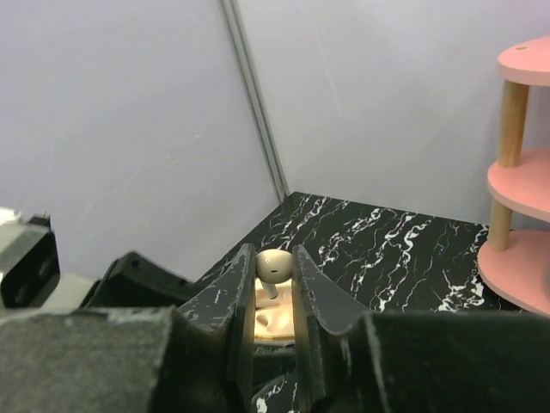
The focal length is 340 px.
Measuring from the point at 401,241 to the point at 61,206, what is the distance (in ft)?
2.143

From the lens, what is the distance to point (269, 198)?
3.217 ft

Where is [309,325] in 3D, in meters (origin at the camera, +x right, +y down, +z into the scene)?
(0.006, 0.023, 0.068)

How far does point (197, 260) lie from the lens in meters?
0.819

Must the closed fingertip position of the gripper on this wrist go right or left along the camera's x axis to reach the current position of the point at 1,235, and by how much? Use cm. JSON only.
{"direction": "left", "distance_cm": 12.9}

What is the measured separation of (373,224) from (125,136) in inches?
22.04

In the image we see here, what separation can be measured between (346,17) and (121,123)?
0.463 m

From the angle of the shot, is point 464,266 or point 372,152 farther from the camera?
point 372,152

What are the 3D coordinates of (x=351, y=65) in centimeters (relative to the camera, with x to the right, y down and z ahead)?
(14.6, -28.6, 66.5)

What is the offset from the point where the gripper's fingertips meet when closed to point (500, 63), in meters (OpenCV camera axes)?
(0.270, -0.197, 0.253)

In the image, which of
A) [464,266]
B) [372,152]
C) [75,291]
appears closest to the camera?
[75,291]

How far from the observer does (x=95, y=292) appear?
19.3cm

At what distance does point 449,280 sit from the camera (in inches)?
23.56

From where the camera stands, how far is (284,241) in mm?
813

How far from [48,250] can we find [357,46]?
631 millimetres

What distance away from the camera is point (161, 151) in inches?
27.49

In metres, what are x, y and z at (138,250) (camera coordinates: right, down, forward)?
(-0.291, 0.085, 0.699)

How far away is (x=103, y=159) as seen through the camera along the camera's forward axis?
0.614m

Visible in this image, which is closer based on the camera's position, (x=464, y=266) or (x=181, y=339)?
(x=181, y=339)

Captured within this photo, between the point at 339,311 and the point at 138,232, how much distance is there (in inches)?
26.92

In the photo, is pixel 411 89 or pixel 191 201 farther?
pixel 191 201

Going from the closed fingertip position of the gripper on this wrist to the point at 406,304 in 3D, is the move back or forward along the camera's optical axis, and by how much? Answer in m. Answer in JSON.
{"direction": "forward", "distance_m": 0.430}

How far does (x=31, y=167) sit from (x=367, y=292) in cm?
60.9

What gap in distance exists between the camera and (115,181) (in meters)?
0.638

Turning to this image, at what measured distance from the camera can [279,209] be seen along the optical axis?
3.066 ft

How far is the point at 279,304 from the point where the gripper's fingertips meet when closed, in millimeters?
64

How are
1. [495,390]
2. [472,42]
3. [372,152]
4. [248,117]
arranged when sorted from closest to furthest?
[495,390] → [472,42] → [372,152] → [248,117]
